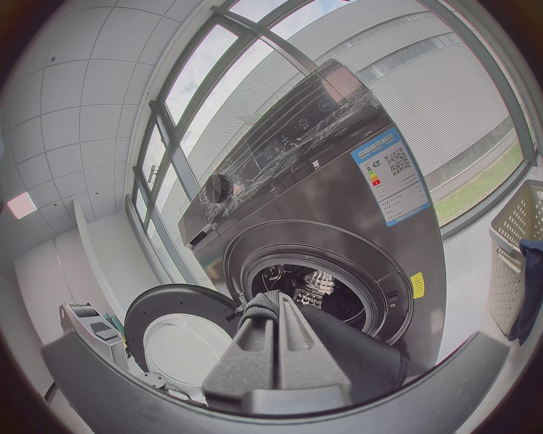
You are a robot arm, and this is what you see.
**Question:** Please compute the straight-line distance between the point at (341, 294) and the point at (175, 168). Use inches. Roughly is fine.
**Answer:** 71 inches.

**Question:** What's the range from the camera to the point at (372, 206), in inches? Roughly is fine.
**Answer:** 7 inches.

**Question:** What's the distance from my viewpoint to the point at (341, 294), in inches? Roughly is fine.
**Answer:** 17 inches.

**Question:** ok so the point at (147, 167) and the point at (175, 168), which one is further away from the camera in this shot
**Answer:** The point at (147, 167).

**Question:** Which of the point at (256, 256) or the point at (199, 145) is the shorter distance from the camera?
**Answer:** The point at (256, 256).

